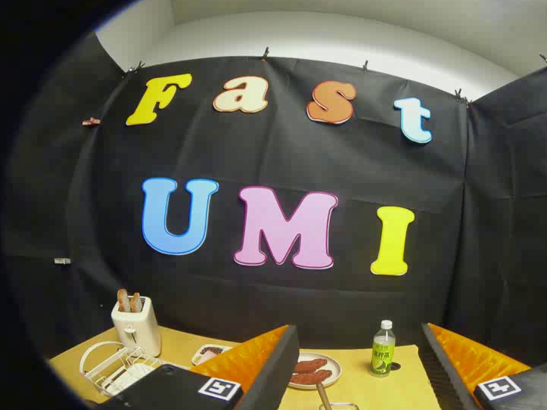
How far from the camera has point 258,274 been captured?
2.686 ft

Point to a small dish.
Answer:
[209,354]

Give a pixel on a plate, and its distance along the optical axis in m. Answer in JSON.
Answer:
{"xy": [335, 370], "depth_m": 0.525}

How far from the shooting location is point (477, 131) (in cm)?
82.3

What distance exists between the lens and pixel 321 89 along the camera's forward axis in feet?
3.109

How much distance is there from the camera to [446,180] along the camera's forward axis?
34.19 inches

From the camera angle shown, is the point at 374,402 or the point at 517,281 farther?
the point at 517,281

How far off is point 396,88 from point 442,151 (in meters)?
0.423

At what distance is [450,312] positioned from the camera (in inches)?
29.81

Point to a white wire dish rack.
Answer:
(112,369)

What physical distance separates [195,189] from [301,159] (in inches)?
15.94

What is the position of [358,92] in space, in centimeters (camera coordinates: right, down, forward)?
(32.1, -57.8, 94.7)

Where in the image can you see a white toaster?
(136,325)

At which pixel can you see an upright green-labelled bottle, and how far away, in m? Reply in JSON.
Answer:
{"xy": [383, 349], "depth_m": 0.473}

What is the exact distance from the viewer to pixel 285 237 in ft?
2.754

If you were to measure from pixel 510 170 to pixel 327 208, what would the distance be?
2.429 ft

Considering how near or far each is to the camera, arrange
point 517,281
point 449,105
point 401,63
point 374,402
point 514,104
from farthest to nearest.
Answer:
point 401,63 → point 449,105 → point 514,104 → point 517,281 → point 374,402

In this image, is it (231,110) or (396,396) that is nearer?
(396,396)

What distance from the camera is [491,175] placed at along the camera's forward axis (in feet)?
2.332

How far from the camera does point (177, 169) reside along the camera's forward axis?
0.897m

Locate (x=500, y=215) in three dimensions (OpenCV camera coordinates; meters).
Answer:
(0.821, 0.022, 0.631)

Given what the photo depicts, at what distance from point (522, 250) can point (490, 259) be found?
15.3 cm
